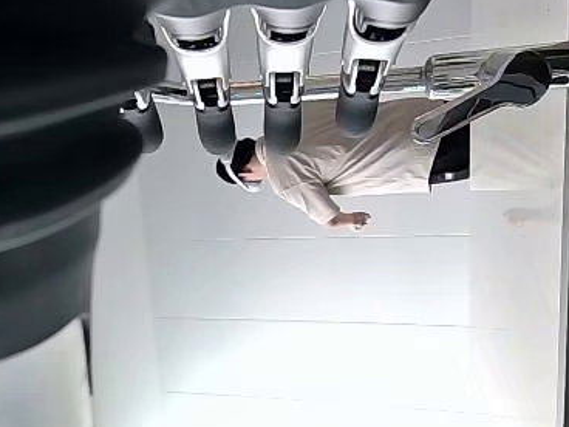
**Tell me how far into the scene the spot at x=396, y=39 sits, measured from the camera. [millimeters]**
Approx. 142 millimeters

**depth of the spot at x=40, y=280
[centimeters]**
Approx. 6.1 centimeters

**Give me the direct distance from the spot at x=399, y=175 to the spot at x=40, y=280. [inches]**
Approx. 63.5 inches

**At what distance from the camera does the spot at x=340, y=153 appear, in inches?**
Approx. 64.5 inches

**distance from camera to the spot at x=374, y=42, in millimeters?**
Approx. 139 millimeters

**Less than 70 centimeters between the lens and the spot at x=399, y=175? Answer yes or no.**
No

